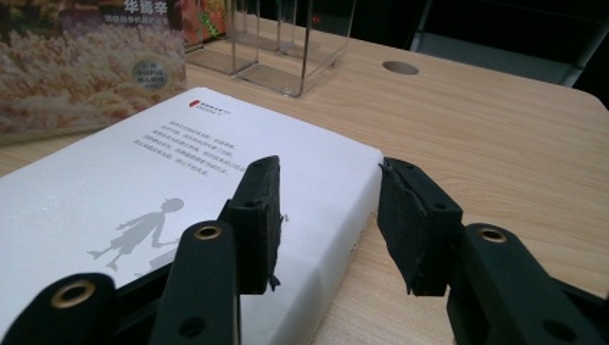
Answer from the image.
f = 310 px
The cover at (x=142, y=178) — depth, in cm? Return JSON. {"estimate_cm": 14.8}
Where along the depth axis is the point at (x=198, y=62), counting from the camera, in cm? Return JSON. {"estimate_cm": 35.5}
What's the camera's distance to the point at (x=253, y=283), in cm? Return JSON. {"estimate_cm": 7.5}
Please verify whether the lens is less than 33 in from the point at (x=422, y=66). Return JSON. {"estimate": true}
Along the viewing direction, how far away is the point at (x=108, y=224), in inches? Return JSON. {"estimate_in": 5.0}
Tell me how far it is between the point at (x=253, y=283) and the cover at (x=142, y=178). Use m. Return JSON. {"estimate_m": 0.101}
